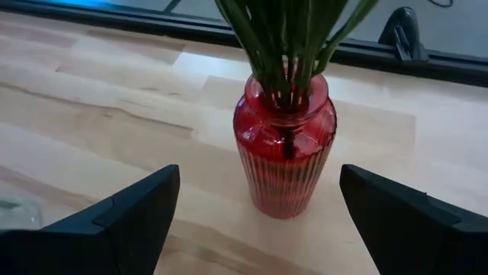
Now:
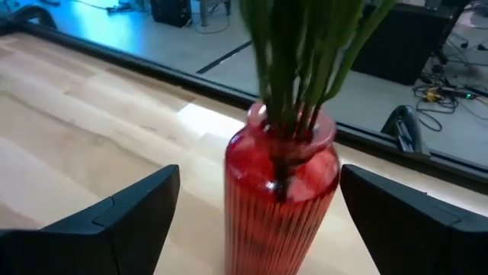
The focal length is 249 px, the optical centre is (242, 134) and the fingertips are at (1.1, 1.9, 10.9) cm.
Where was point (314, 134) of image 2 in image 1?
[310, 101]
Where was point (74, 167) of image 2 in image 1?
[94, 143]
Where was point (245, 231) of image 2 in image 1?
[263, 180]
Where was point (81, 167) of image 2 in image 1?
[101, 141]
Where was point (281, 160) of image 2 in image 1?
[283, 128]
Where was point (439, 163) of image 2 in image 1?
[438, 66]
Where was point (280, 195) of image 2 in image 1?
[287, 154]
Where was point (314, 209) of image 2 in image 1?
[318, 159]
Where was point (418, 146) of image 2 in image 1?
[416, 52]
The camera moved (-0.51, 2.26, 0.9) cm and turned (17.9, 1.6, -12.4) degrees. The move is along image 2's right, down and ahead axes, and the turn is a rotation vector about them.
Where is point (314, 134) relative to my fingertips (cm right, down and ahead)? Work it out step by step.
Match in image 1: (310, 101)
Lens distortion: small
With the camera's turn undone = (310, 101) rotated by (-17.9, -1.6, 12.4) degrees = (301, 194)
Disparity in y = 194 - 134 = 60 px
Pixels from centre = 194 - 134 = 60 px
Depth = (focal length * move down - pixels from centre * move ahead) / disparity = (249 * 2.26 - 60 * 0.9) / 60 = (562.74 - 54) / 60 = 508.74 / 60 = 8.5 cm
Right of the camera = (x - centre x) * depth / focal length = (314 - 242) * 8.5 / 249 = 2.5 cm
Down from the camera = (y - centre y) * depth / focal length = (134 - 134) * 8.5 / 249 = 0.0 cm
Offset = (right, down, depth) - fingertips = (2.5, 0.0, 8.5) - (1.1, 1.9, 10.9) = (1.4, -1.9, -2.4) cm
Between the fingers? no
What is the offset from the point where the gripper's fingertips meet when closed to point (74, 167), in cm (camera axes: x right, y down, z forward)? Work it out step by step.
Match in image 1: (94, 143)
Lens distortion: small
With the camera's turn undone = (94, 143) rotated by (-17.9, -1.6, 12.4) degrees = (71, 189)
Disparity in y = 189 - 167 = 22 px
Pixels from centre = 189 - 134 = 55 px
Depth = (focal length * move down - pixels from centre * move ahead) / disparity = (249 * 2.26 - 55 * 0.9) / 22 = (562.74 - 49.5) / 22 = 513.24 / 22 = 23.3 cm
Right of the camera: about -15.9 cm
Down from the camera: about 3.1 cm
Offset = (right, down, depth) - fingertips = (-15.9, 3.1, 23.3) - (1.1, 1.9, 10.9) = (-17.0, 1.2, 12.4) cm
Between the fingers? no
